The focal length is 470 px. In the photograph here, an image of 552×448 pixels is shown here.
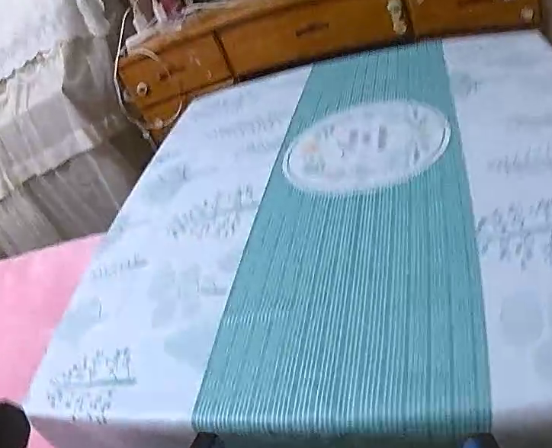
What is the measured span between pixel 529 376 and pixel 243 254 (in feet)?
1.045

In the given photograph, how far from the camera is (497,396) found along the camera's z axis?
0.284m

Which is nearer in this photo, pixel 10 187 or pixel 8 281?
pixel 8 281

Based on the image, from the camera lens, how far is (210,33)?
125.6cm

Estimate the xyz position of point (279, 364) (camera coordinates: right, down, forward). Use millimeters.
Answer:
(2, 117, 380)

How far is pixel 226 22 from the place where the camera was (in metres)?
1.225

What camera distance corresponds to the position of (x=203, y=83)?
1362 millimetres

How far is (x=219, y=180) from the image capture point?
0.655 m

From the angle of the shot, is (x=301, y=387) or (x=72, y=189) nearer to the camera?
(x=301, y=387)

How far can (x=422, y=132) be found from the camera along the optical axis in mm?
567

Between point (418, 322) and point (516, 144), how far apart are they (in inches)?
10.72

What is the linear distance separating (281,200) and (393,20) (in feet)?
2.645

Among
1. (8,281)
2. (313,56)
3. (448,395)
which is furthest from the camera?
(313,56)

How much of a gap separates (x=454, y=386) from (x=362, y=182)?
0.279m

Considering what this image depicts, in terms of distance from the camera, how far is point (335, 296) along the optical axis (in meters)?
0.413

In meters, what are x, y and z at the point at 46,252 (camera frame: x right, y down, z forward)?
(-0.557, 0.045, 1.043)

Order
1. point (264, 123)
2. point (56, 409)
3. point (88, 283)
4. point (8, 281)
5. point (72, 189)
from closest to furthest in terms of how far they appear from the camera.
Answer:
point (56, 409), point (88, 283), point (264, 123), point (8, 281), point (72, 189)

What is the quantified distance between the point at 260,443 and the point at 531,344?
0.227 metres

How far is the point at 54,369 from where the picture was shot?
1.625 ft

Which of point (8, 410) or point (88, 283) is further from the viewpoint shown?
point (88, 283)

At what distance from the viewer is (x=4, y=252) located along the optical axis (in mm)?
1883

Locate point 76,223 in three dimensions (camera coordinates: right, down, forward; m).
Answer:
(-0.788, -0.030, 1.742)

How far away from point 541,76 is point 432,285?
433 millimetres
